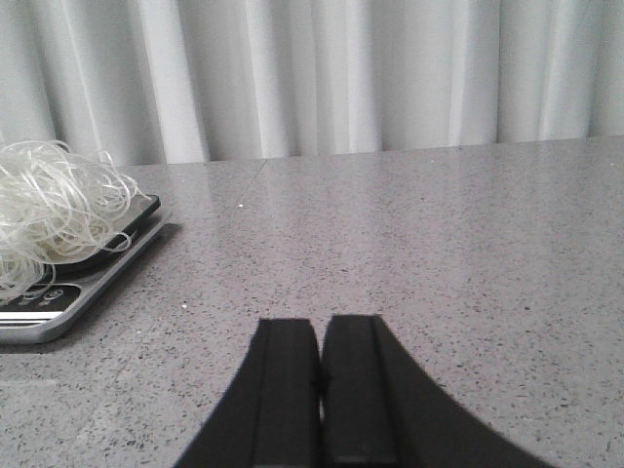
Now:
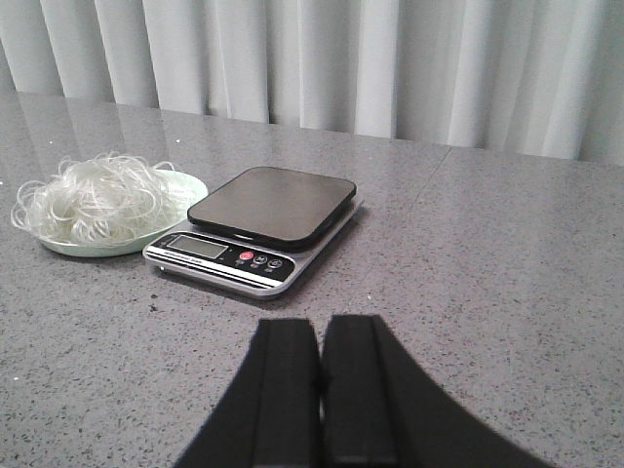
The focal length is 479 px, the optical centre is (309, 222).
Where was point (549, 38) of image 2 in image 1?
[330, 41]
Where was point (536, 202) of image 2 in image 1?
[351, 187]
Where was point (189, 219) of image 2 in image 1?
out of view
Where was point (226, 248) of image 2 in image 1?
out of view
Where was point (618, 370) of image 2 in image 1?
[451, 306]
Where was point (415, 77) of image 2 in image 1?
[217, 97]
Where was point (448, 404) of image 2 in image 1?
on the gripper
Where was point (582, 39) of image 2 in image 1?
[357, 37]
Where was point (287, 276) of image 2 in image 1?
[69, 304]
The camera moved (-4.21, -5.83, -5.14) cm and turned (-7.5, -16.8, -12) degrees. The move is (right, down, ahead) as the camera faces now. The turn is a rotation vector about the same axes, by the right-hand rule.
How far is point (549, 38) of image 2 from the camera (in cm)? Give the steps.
Match in image 1: (330, 41)
Lens distortion: small
Without the rotation = (330, 41) rotated by (7.5, 16.8, 12) degrees = (533, -26)
Disparity in y = -26 - 38 = -64 px
Pixels from centre = -26 - 222 = -248 px
Depth = (focal length × move down - pixels from centre × move ahead) / disparity = (479 × (-5.83) - (-248) × (-5.14)) / (-64) = (-2792.57 - 1274.72) / (-64) = -4067.29 / (-64) = 63.6 cm
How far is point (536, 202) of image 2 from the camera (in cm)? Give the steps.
Match in image 1: (351, 187)
Lens distortion: small
Without the rotation = (351, 187) rotated by (7.5, 16.8, 12) degrees = (516, 144)
Disparity in y = 144 - 202 = -58 px
Pixels from centre = 144 - 222 = -78 px
Depth = (focal length × move down - pixels from centre × move ahead) / disparity = (479 × (-5.83) - (-78) × (-5.14)) / (-58) = (-2792.57 - 400.92) / (-58) = -3193.49 / (-58) = 55.1 cm
